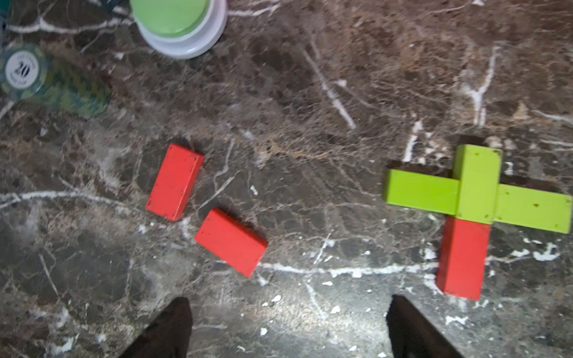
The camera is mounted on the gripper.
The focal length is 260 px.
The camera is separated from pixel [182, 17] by 9 in.
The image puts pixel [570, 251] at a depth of 9 in.
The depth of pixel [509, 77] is 9 in.
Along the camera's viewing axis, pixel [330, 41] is 10 in out.
